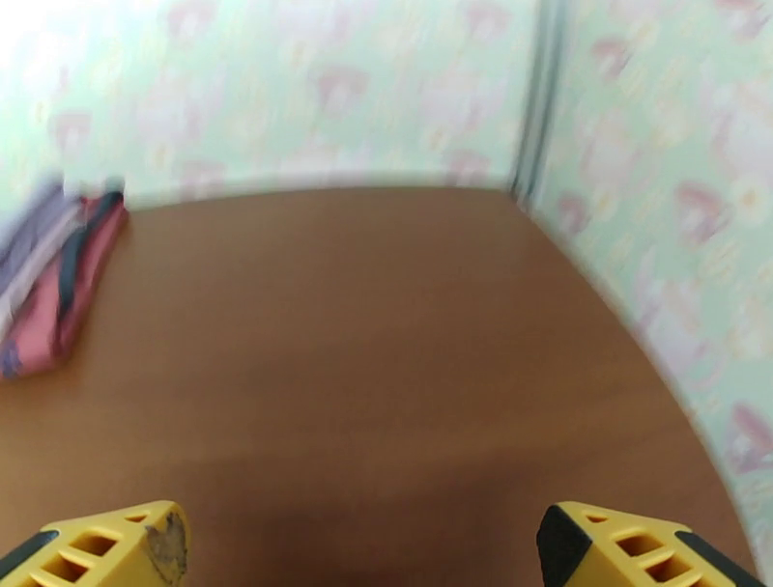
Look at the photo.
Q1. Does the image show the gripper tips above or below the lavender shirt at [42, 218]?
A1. In the image, the gripper tips are below the lavender shirt at [42, 218].

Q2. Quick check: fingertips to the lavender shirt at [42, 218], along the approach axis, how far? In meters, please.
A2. Around 0.203 meters forward.

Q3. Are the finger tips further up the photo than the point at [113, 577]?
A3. Yes.

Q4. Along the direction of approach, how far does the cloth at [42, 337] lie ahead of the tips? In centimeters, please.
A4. The cloth at [42, 337] is 10.6 centimeters ahead.

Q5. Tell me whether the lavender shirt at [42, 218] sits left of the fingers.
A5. Yes.

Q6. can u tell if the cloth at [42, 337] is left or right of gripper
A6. For the cloth at [42, 337], it's left.

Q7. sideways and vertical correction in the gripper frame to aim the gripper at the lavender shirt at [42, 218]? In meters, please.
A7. Shift 0.293 meters left and 0.049 meters up.

